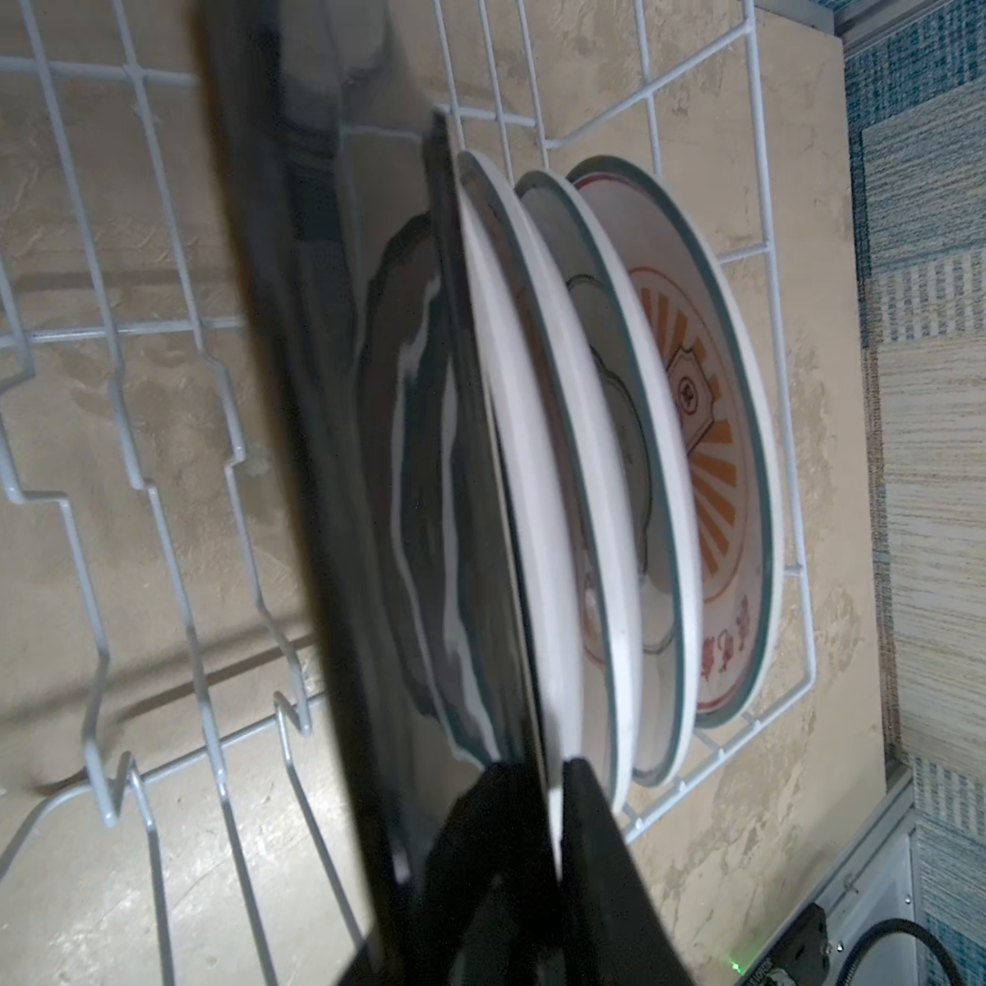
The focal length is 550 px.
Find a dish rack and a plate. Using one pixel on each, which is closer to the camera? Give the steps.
Dish rack: pixel (108, 782), depth ≈ 21.0 cm
Plate: pixel (716, 323), depth ≈ 13.0 cm
Comparison: 13.0 < 21.0
Answer: plate
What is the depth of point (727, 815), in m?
0.44
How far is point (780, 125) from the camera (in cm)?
44.4
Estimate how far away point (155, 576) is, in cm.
21.7
